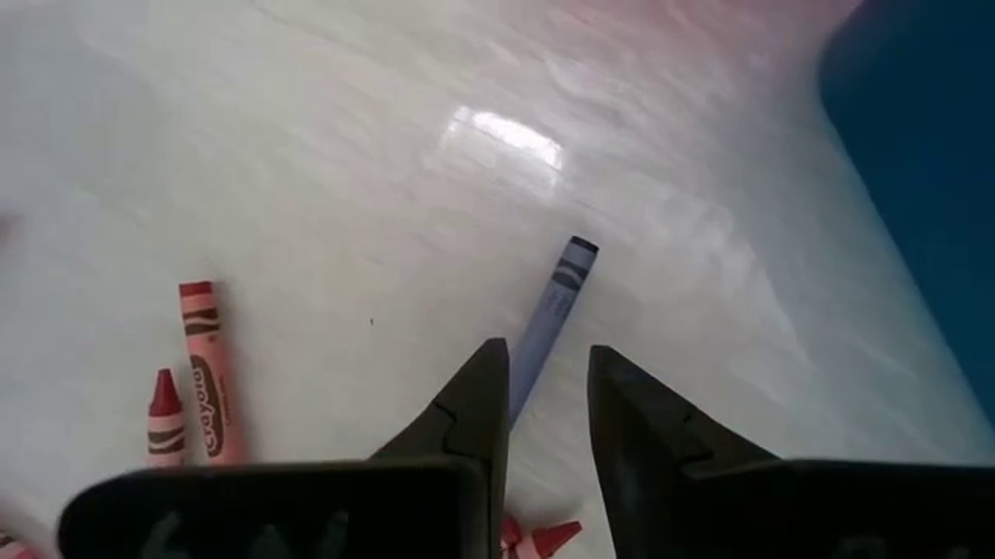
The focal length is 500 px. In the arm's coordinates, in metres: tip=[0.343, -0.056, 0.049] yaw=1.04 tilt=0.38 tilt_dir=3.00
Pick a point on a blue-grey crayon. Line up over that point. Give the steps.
Blue-grey crayon: at (554, 311)
Going straight down, the gripper lands at: (554, 347)
Error right in the picture: about 0.000 m
Error up in the picture: about 0.010 m
Picture right, in the arm's axes = (cos(yaw), sin(yaw)) = (cos(1.04), sin(1.04)) = (0.506, 0.862)
Picture up, in the arm's axes = (-sin(yaw), cos(yaw)) = (-0.862, 0.506)
Move = error right * picture right + error up * picture up = 0.000 * (0.506, 0.862) + 0.010 * (-0.862, 0.506) = (-0.009, 0.005) m
New position = tip + move = (0.343, -0.056) + (-0.009, 0.005) = (0.334, -0.051) m
Distance to move = sqrt((-0.009)^2 + 0.005^2) = 0.010 m
Lined up before the move (within 0.02 m)? 0.010 < 0.02, so yes
